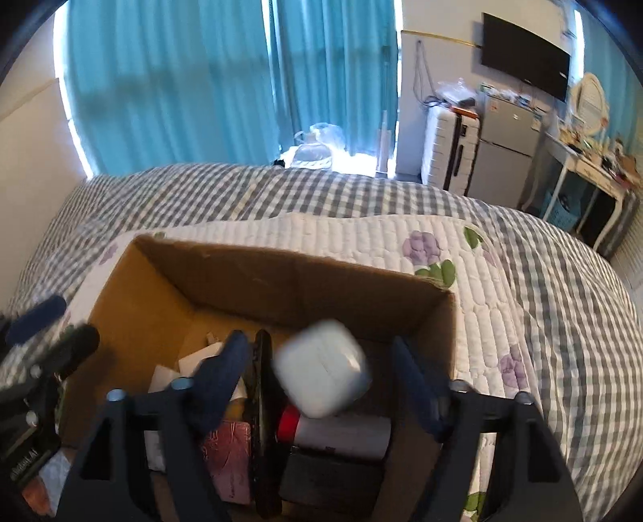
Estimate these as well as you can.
Range to pixel column 225, row 444? I need it in inches.
=> 5 inches
camera to pixel column 383, row 170 longer than camera to the blurred white case located at column 324, row 368? Reply YES or NO.
=> YES
Is it pixel column 375, row 80 or pixel column 423, row 346 that's farther from the camera?
=> Pixel column 375, row 80
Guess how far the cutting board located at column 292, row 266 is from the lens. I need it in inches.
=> The camera can't see the cutting board from here.
